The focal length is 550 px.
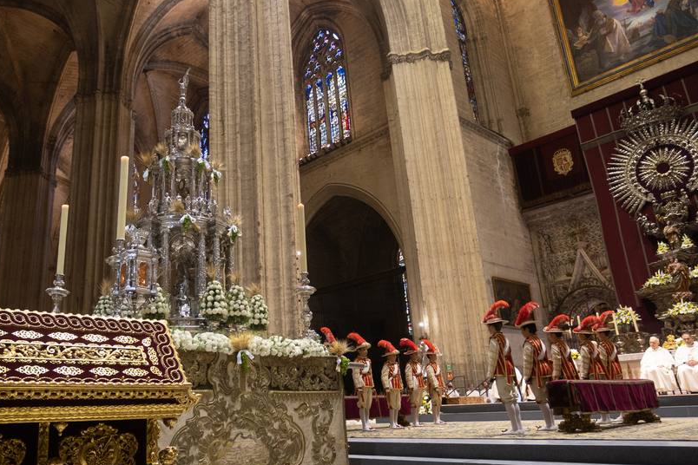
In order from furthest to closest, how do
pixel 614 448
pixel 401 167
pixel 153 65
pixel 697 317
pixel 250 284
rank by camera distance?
pixel 153 65, pixel 401 167, pixel 697 317, pixel 250 284, pixel 614 448

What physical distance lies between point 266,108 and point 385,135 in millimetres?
7869

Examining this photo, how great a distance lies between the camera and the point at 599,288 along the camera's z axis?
16084 mm

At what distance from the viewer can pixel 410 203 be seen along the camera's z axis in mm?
14082

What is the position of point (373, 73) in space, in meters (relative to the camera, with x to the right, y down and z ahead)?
(0.67, -4.95, 17.28)

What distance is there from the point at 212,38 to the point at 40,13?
336 inches

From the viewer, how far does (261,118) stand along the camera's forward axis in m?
8.84

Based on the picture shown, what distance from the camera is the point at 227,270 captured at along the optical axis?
6454mm

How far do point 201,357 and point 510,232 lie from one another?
1392cm

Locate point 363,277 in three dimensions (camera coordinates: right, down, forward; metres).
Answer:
(0.39, 1.57, 19.62)

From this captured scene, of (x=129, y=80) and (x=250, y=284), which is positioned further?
(x=129, y=80)

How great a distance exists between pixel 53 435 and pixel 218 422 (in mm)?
1774

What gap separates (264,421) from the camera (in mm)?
4137

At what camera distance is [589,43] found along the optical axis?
18.0 m

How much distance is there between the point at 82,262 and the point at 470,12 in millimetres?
14541

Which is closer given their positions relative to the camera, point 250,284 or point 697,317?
point 250,284

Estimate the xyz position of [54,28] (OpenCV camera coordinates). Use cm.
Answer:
(-917, -639, 1570)

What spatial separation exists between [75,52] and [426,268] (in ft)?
40.7

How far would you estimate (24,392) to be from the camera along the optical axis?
1.89 m

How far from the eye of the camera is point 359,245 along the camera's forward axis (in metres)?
20.2

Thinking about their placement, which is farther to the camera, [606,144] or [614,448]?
[606,144]

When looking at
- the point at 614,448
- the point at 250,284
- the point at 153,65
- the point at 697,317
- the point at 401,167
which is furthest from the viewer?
the point at 153,65

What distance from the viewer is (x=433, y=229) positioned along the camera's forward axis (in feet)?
44.6
